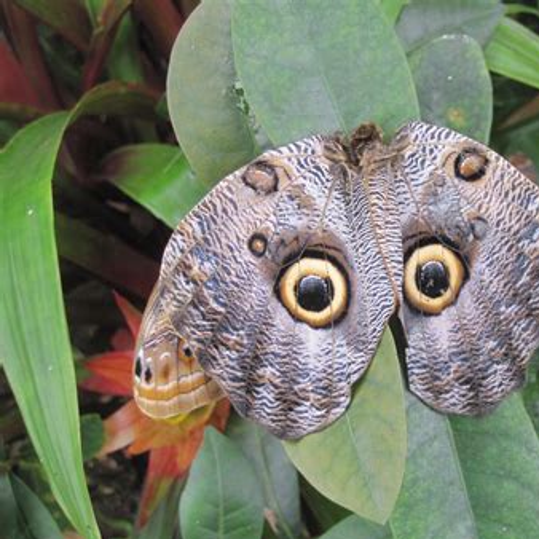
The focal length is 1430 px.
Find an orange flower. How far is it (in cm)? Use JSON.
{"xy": [141, 426], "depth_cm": 44.3}
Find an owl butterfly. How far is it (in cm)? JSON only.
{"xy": [348, 275], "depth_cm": 35.6}
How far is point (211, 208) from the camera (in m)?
0.349
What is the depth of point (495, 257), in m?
0.359
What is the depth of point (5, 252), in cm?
38.3
